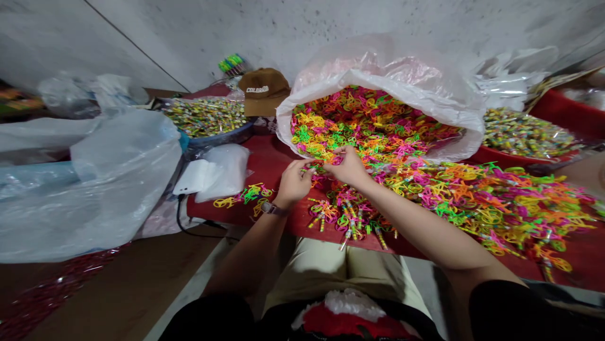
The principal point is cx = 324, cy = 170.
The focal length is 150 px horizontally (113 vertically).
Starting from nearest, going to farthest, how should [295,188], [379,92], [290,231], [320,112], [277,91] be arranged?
[295,188] < [290,231] < [379,92] < [277,91] < [320,112]

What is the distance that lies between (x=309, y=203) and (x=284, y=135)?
288 millimetres

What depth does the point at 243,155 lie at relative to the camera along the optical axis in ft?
1.727

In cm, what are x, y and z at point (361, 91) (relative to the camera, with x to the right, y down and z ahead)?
(11.1, -31.4, 44.5)

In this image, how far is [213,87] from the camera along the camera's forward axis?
115.9 cm

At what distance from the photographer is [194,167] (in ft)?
1.564

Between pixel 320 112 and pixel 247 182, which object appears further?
pixel 320 112

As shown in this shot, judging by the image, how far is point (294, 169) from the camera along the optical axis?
324mm

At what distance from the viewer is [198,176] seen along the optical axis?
455mm

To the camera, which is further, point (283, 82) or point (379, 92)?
point (283, 82)

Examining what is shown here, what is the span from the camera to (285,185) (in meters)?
0.313

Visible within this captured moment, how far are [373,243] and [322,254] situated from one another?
0.543ft

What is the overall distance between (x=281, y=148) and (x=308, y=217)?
0.382 meters

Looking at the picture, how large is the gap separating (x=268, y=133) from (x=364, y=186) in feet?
1.840

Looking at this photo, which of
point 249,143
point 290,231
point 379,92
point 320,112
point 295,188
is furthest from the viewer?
point 249,143

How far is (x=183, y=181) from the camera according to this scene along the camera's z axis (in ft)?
1.450

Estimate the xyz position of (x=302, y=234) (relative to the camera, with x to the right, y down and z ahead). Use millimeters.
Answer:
(-55, 214, 374)

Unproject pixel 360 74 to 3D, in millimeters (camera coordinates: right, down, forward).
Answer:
(84, -300, 351)

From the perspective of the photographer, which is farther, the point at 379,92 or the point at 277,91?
the point at 277,91

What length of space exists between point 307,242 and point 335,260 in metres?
0.102

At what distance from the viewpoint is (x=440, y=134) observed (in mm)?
491

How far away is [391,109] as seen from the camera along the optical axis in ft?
1.567

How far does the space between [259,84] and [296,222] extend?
58.1cm
